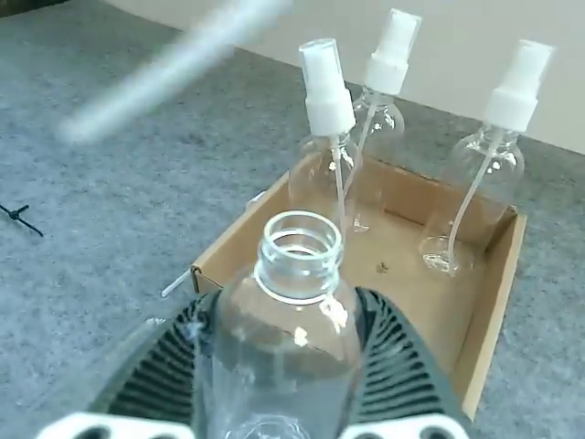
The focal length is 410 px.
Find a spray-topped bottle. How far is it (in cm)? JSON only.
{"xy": [484, 169], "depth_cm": 23.0}
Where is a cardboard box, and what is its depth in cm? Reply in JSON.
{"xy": [455, 313], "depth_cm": 25.9}
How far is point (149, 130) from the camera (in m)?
0.391
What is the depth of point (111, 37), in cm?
54.7
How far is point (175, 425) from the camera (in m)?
0.076
